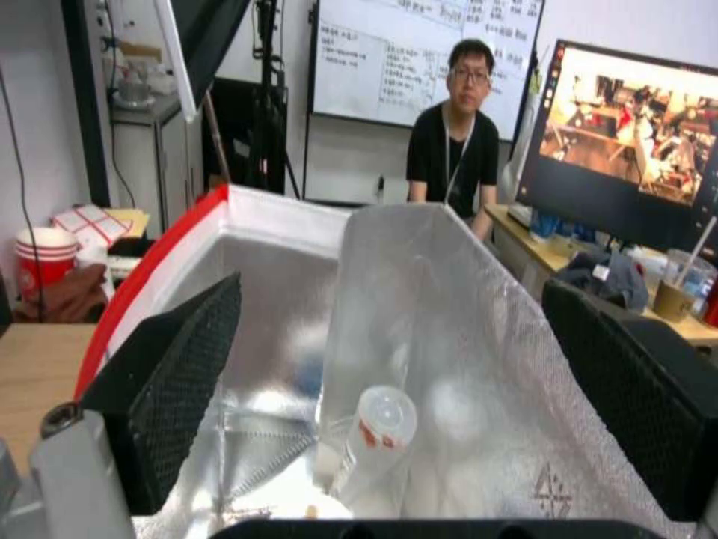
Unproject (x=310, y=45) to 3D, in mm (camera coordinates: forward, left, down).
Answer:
(2225, 304, -1039)

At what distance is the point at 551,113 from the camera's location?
1101mm

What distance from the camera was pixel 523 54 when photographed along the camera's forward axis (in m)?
2.386

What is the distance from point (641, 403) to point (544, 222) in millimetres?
1282

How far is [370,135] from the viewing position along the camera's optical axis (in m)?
2.576

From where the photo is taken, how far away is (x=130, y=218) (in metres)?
1.122

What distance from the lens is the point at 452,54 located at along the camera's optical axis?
154.7 cm

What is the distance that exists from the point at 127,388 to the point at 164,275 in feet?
0.511

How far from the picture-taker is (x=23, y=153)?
33.96 inches

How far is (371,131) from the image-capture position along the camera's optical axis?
2569 millimetres

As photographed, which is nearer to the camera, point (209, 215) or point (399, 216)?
point (209, 215)

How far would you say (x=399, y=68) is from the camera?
88.89 inches

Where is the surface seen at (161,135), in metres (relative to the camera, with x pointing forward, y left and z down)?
(1.530, 0.842, -0.427)

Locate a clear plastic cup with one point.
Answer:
[374,442]

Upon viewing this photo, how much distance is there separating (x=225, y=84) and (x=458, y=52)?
5.060 ft

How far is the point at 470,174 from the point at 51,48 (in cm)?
156.5

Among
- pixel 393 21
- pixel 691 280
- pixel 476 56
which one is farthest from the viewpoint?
pixel 393 21

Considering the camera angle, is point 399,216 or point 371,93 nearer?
point 399,216
